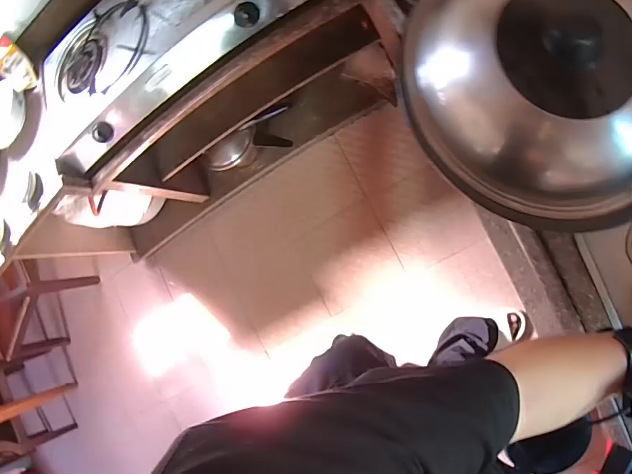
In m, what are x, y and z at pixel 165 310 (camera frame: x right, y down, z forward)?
(-0.641, 0.293, 1.747)

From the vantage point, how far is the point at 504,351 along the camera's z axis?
34.0cm

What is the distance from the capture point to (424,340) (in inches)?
53.03

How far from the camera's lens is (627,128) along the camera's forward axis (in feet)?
1.521

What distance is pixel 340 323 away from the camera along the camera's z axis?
1.497 metres

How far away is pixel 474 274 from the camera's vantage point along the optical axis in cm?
134.4

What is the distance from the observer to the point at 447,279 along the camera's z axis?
1368mm

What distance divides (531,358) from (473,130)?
330mm

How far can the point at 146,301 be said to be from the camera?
5.821ft

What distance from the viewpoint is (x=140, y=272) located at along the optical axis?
1.741 metres

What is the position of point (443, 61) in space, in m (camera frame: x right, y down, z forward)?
(0.154, -0.227, 0.512)

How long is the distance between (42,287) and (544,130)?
2.505 meters

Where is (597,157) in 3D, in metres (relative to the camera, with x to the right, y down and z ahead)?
(0.363, -0.112, 0.483)

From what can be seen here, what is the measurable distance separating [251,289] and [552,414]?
4.424 ft

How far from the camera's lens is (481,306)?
4.274 ft
